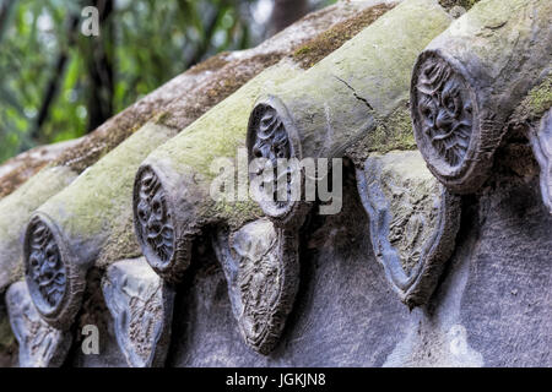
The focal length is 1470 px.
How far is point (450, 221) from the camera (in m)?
1.236
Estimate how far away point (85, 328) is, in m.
1.653
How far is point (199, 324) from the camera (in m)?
1.564
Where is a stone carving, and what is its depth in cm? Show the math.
Pixel: (409, 222)
Endpoints: (393, 152), (426, 300)
Span in pixels = √((426 - 393)² + (300 - 152)²) = 152 px
Real span ≈ 13.1 cm
Depth = focal length × real span / span in pixels = 1470 × 13.1 / 152 = 126.7 cm
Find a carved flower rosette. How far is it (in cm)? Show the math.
Pixel: (449, 123)
Endpoints: (428, 50), (467, 191)
Span in pixels = √((467 - 428)² + (191 - 50)²) = 146 px
Real span ≈ 11.9 cm
Depth = focal length × real span / span in pixels = 1470 × 11.9 / 146 = 119.8 cm
